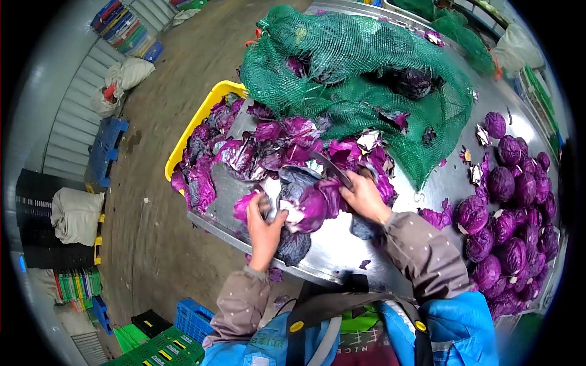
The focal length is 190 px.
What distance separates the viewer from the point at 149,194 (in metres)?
1.566

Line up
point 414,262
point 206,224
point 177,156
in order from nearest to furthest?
point 414,262
point 206,224
point 177,156

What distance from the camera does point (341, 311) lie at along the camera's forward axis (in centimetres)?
20.7

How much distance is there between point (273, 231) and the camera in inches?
13.67

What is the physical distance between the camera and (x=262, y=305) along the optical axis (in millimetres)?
311

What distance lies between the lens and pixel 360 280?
1.137ft

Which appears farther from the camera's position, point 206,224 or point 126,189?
point 126,189

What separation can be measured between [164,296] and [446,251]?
215.2 cm

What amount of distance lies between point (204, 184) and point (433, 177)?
65.4cm

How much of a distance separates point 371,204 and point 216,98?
0.880 meters

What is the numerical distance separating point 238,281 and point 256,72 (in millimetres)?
439

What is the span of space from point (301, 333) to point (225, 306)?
0.532 feet

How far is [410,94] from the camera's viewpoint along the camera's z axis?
384 millimetres

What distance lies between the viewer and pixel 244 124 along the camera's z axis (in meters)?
0.523

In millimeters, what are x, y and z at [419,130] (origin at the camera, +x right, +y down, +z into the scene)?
(370, -159, 413)

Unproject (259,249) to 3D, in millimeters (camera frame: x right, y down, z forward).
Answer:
(-52, 116, 336)

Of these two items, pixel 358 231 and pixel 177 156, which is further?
pixel 177 156

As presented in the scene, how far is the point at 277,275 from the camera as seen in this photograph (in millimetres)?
1224

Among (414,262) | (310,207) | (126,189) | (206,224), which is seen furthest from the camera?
(126,189)

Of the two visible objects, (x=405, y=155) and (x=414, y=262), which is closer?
(x=414, y=262)

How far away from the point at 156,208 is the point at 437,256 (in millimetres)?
1994

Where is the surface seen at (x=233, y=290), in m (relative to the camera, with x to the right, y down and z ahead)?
(-0.097, 0.189, 0.293)

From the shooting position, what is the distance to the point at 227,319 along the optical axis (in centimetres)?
27.0
